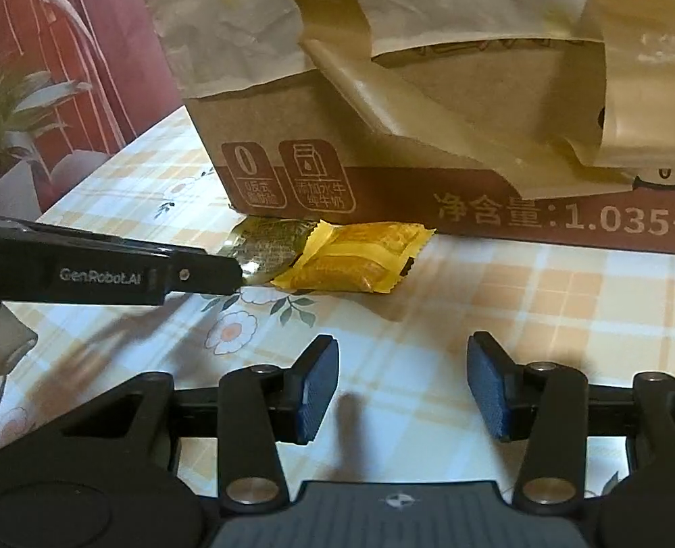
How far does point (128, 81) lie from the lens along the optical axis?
571 mm

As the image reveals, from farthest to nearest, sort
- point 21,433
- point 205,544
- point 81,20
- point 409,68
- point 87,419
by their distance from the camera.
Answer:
point 81,20 > point 21,433 > point 409,68 > point 87,419 > point 205,544

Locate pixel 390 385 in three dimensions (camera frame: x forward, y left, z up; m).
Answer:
(0.173, -0.018, -0.039)

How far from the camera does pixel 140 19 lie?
55.6 centimetres

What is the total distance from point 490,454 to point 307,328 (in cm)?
9.7

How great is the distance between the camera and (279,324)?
0.219 metres

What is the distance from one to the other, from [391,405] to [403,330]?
34 millimetres

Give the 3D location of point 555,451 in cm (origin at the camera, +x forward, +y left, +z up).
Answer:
(6.5, -3.1, -2.7)

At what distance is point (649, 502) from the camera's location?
49 millimetres

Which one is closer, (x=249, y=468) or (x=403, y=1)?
(x=249, y=468)

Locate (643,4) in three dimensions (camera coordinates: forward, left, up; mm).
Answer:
(107, -84, 74)

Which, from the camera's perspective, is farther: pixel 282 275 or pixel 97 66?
pixel 97 66

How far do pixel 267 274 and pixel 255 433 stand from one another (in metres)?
0.175

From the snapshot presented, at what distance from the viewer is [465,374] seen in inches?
6.54

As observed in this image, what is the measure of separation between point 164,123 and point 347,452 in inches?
19.94

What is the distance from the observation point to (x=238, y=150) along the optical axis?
25.7 centimetres

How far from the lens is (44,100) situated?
0.490 meters

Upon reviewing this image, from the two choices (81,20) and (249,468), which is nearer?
(249,468)

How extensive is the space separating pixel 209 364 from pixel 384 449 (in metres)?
0.093

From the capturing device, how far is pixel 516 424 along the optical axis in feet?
0.304

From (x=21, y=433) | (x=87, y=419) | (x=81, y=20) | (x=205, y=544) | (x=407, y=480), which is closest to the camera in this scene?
(x=205, y=544)

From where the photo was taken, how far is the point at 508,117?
0.162m

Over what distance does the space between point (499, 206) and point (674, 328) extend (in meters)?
0.084
